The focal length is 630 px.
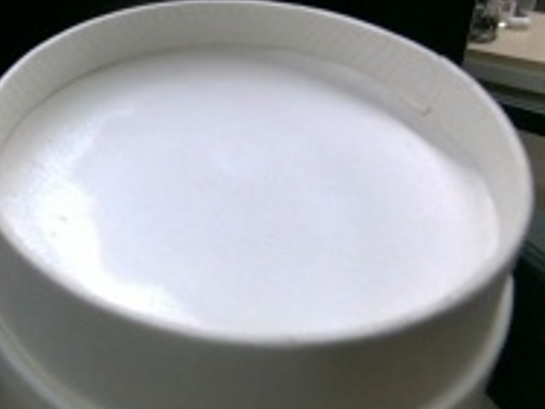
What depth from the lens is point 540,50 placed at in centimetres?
156.0

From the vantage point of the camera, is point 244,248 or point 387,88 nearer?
point 244,248

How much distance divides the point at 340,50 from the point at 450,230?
0.036 m

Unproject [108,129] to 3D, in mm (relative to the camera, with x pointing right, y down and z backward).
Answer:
(-23, -10, -85)

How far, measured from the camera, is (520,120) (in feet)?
3.737

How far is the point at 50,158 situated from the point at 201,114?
22 mm

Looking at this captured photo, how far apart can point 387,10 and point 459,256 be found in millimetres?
1232

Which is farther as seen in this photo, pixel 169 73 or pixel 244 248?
pixel 169 73

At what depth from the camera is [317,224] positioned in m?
0.078

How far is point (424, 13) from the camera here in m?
1.233

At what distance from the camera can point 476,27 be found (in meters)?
1.731

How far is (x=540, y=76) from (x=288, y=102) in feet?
4.768

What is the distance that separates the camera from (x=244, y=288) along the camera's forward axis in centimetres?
7.0

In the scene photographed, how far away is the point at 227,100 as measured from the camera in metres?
0.092

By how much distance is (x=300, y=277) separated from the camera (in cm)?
7.2

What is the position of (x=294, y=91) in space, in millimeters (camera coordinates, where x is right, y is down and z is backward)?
(3, -17, -95)

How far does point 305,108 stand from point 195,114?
0.016 m

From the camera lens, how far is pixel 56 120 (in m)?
0.084

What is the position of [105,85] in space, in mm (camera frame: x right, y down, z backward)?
(-25, -18, -91)
